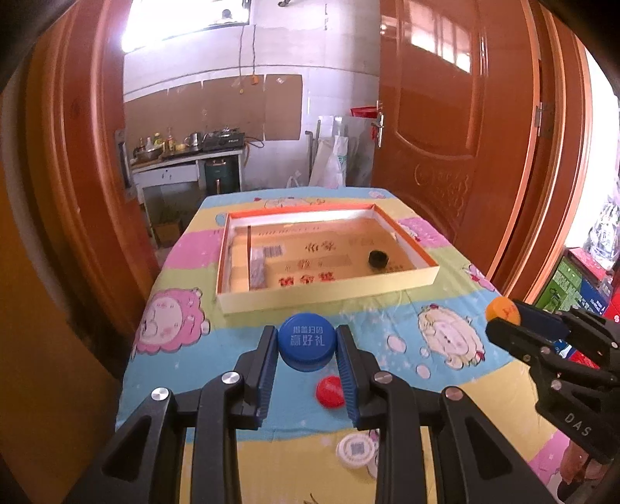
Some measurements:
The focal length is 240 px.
For this photo, is the red cap at pixel x=329, y=391 or the white cap at pixel x=356, y=449 closer to the camera? white cap
Determine whether the black cap at pixel x=378, y=259 or the blue bottle cap at pixel x=306, y=339 is closer to the camera. blue bottle cap
Estimate the distance from the camera to the shallow cardboard box at pixel x=387, y=289. [centimeters] A rough figure will do. Leave out the unit. 30
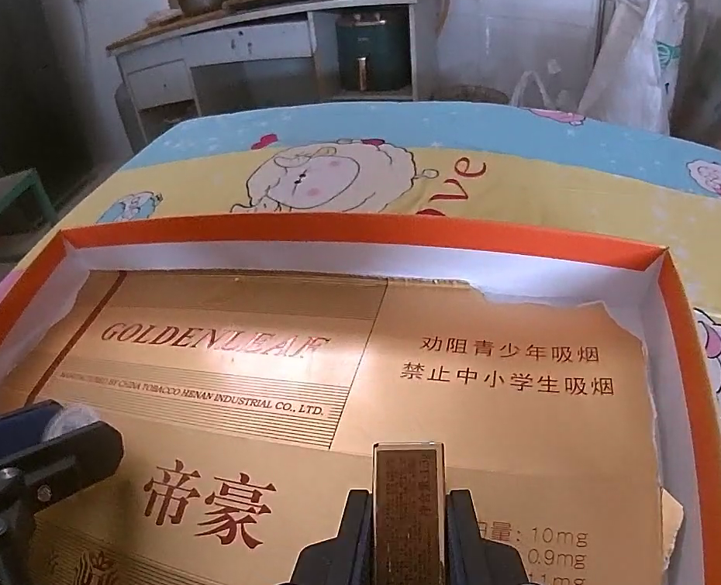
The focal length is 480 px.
For this photo, is the surface at x=343, y=15 or the gold rectangular box at pixel x=408, y=525 closer to the camera? gold rectangular box at pixel x=408, y=525
Determine whether the surface at x=288, y=453 or the surface at x=190, y=580 is closer to the camera. surface at x=190, y=580
Estimate the distance from the camera to the orange tray at pixel x=686, y=347. [centimeters] A rough figure will do. Leave out the unit. 13
